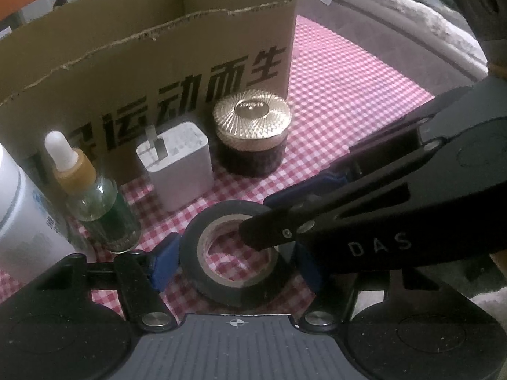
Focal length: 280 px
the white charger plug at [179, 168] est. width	4.1 centimetres
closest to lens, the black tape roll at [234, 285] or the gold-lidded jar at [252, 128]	the black tape roll
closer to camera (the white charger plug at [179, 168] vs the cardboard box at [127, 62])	the cardboard box
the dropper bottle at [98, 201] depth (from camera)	13.1 centimetres
